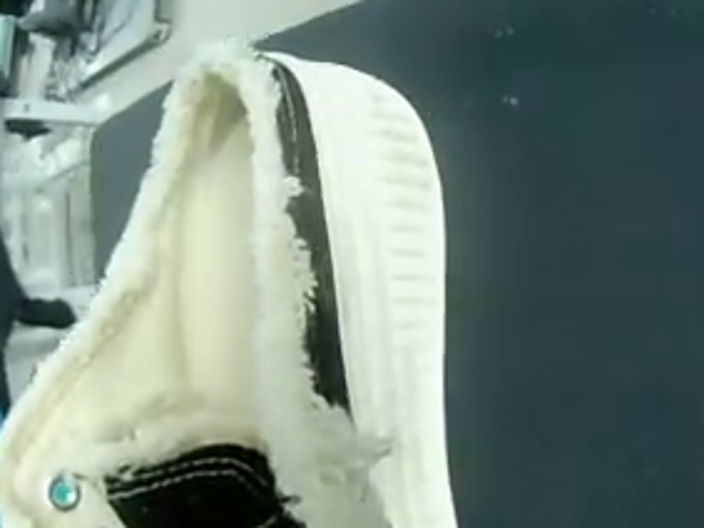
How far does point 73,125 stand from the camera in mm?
1244

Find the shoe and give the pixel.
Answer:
(262, 342)

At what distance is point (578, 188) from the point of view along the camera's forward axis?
1.060ft

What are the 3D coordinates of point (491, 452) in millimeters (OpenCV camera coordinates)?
(105, 136, 363)

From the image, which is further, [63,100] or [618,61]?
[63,100]

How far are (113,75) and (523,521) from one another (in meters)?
2.10

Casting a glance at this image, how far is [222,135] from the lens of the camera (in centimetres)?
12.9

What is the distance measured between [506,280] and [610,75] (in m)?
0.16

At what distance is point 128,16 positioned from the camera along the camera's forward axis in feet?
5.57

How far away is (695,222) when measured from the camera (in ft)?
0.92

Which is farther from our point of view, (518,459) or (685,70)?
(518,459)

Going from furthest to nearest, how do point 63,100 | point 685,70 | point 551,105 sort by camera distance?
point 63,100 > point 551,105 > point 685,70

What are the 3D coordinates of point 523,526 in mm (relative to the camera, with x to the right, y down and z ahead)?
(133, 194, 347)

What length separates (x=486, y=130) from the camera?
35.7 centimetres

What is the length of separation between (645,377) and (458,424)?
145 mm

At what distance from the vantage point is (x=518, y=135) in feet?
1.13

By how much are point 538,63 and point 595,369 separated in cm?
21.1

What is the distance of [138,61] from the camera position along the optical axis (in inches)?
70.10
